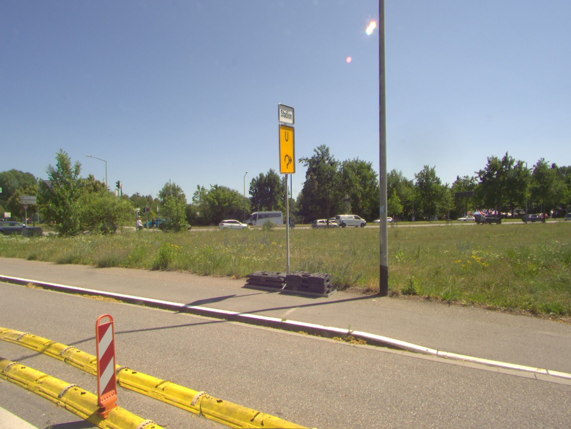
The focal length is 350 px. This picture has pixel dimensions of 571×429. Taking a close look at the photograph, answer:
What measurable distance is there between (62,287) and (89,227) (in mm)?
20089

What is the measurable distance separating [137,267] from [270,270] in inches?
162

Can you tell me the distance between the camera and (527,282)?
7276mm

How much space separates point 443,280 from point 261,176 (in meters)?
62.5

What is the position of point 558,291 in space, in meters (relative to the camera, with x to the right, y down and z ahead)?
(4.82, 1.31, 6.47)

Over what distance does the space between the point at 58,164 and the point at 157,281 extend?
20.6 metres

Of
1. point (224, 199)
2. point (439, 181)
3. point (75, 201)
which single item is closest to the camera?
point (75, 201)

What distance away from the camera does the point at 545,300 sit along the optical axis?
18.9 feet

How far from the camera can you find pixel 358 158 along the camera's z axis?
7496 centimetres

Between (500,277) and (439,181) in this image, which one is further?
(439,181)

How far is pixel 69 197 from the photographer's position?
23.4 metres

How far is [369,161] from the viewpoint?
76187mm

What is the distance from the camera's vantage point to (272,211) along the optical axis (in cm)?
6693

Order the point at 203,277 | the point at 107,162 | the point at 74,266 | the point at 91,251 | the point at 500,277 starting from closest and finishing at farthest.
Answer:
1. the point at 500,277
2. the point at 203,277
3. the point at 74,266
4. the point at 91,251
5. the point at 107,162

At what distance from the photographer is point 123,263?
34.2 ft

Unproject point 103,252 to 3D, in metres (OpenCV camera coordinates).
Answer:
(-5.66, 1.14, 10.57)

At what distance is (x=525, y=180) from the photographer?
53.7 metres

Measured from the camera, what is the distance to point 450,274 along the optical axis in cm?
839

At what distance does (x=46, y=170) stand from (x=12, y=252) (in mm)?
11335

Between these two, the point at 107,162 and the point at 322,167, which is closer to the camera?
the point at 322,167

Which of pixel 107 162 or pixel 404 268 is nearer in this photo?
pixel 404 268

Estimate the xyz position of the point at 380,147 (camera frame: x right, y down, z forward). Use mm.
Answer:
(1723, -1168, 6528)

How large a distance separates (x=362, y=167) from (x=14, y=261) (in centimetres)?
6794
